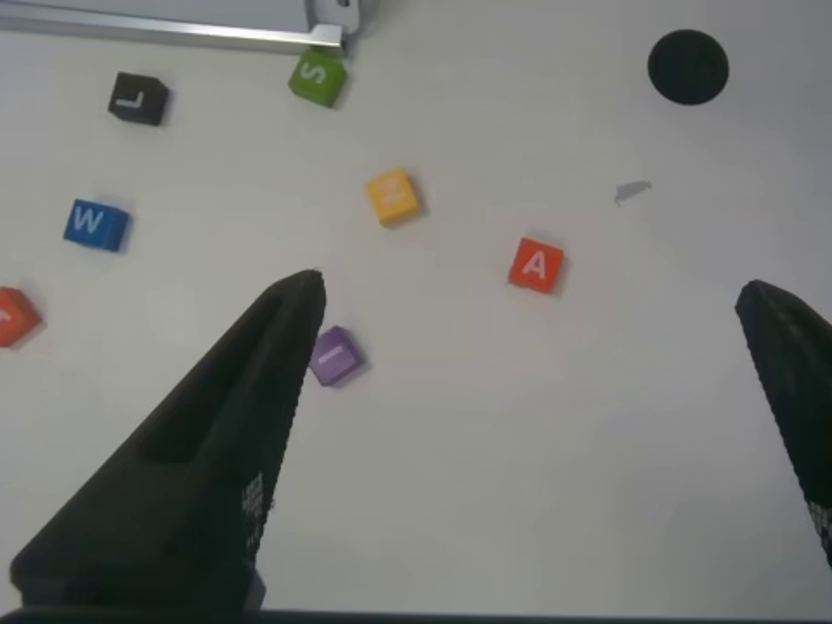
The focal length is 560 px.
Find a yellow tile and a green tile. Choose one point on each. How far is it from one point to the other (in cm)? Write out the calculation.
Yellow tile: pixel (392, 196), depth ~ 37.9 cm
Green tile: pixel (319, 77), depth ~ 38.8 cm
Difference in the image plane ~ 10.0 cm
Depth difference = 38.8 - 37.9 = 0.9 cm
Total distance = sqrt(difference in the image plane**2 + depth difference**2) = sqrt(10.0**2 + 0.9**2) = 10.0 cm
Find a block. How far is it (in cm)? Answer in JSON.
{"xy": [2, 318], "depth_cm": 37.1}
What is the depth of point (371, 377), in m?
0.380
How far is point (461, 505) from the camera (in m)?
0.369
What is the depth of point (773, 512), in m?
0.368
